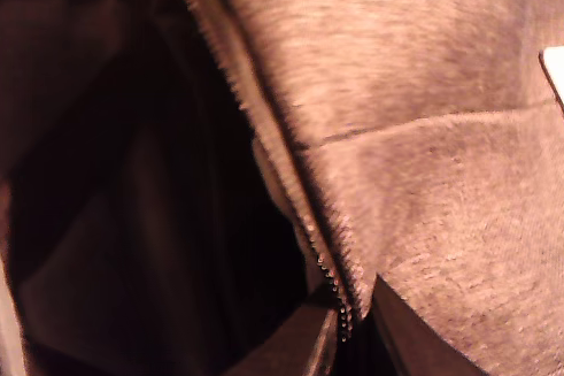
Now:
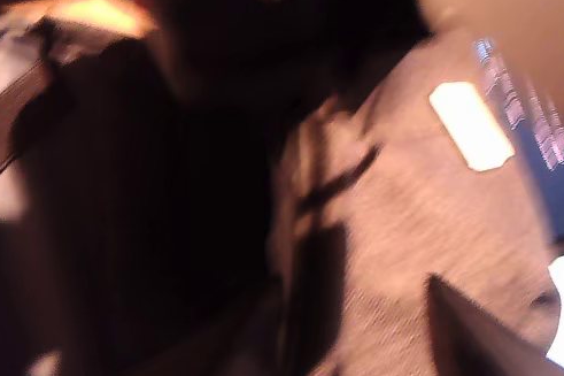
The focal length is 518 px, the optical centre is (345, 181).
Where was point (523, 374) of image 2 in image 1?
on the gripper
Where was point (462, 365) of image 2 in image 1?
on the gripper
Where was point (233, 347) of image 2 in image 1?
on the gripper
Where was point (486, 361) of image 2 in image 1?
on the gripper
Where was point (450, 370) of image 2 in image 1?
on the gripper
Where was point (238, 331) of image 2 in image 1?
on the gripper
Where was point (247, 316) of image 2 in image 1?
on the gripper
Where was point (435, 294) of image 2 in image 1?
on the gripper
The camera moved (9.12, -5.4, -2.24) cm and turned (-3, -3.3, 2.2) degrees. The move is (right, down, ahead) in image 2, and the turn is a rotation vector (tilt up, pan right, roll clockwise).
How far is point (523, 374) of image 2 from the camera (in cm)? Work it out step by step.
In image 1: it moves with the camera, so can't triangulate
Depth by eye ≈ 8.4 cm
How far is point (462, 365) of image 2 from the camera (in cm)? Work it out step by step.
In image 1: it moves with the camera, so can't triangulate
Depth by eye ≈ 10.0 cm
